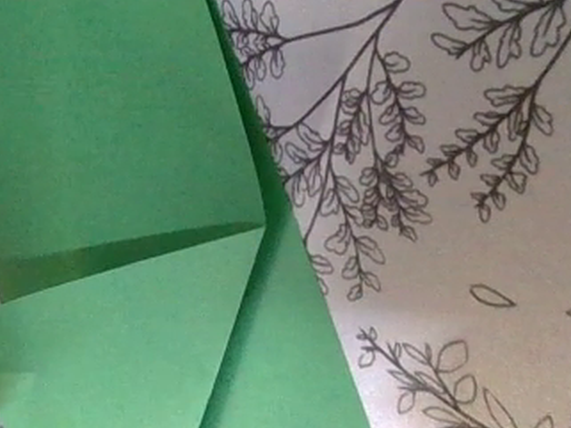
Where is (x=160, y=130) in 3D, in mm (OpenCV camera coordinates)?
(-21, -14, 116)

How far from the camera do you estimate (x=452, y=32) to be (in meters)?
0.080

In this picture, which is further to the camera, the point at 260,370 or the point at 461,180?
the point at 260,370

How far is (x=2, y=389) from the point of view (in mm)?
158

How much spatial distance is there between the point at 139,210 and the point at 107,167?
0.035 feet

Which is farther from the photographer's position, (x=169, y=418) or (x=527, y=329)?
(x=169, y=418)

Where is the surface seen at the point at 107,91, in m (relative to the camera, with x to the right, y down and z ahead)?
(-0.032, -0.022, 0.121)

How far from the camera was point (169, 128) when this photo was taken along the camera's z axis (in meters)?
0.115

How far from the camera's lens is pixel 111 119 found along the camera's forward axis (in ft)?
0.404

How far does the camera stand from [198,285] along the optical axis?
118mm

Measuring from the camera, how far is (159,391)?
0.439 ft

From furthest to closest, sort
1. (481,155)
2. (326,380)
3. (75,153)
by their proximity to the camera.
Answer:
(75,153) > (326,380) > (481,155)

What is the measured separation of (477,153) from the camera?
0.273 ft

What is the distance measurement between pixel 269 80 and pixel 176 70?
0.018m

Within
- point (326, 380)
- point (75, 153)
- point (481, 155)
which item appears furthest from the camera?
point (75, 153)

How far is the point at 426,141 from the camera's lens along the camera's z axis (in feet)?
0.285

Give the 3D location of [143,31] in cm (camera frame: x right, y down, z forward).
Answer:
(-2.3, -3.0, 11.1)

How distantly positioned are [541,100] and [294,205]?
0.129ft

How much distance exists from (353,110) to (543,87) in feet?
0.082

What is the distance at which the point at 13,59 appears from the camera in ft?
0.451

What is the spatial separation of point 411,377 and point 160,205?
5.2 centimetres
